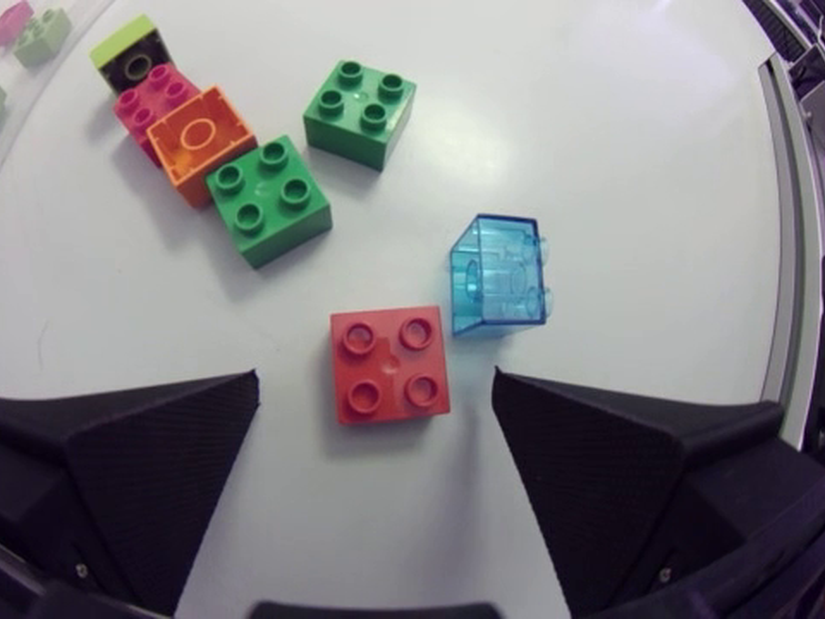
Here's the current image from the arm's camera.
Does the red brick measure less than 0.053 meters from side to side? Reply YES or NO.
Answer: YES
